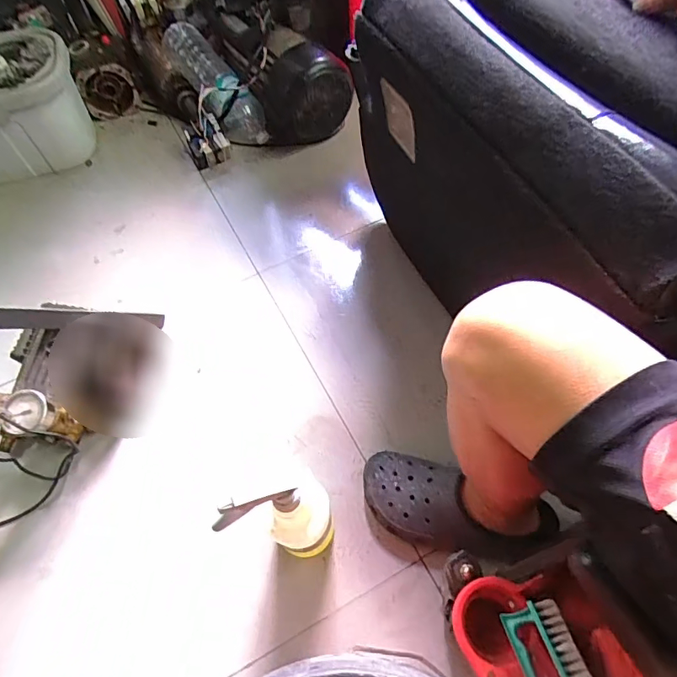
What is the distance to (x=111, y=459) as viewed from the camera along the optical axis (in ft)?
2.598

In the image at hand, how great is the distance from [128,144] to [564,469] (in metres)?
1.244

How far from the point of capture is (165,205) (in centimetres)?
106.7

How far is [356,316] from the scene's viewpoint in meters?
0.873

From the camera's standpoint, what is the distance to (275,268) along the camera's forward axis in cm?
97.3

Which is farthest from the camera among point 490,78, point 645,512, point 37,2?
point 37,2

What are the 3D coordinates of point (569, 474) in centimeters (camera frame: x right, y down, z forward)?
(16.2, 9.5, 33.3)

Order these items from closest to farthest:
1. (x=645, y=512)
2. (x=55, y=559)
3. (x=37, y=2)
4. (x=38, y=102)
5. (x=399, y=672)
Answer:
(x=645, y=512)
(x=399, y=672)
(x=55, y=559)
(x=38, y=102)
(x=37, y=2)

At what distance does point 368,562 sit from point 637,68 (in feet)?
2.219

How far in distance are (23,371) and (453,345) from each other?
0.738 metres

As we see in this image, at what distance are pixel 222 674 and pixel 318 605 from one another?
162 mm

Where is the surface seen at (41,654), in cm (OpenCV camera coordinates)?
(-42.5, 45.2, 68.0)

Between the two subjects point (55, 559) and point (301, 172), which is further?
point (301, 172)

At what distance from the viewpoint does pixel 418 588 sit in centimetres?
67.4

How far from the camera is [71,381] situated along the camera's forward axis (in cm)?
75.2

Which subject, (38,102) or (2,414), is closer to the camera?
(2,414)

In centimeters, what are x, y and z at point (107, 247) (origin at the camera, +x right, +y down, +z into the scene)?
(-48.8, -19.1, 100.4)

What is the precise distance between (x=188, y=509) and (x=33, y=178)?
912 millimetres

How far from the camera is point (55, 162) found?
1124mm

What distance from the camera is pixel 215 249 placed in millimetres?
1002

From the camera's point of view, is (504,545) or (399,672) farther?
(504,545)

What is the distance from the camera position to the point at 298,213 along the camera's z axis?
3.460 ft

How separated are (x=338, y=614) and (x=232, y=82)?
109.9cm
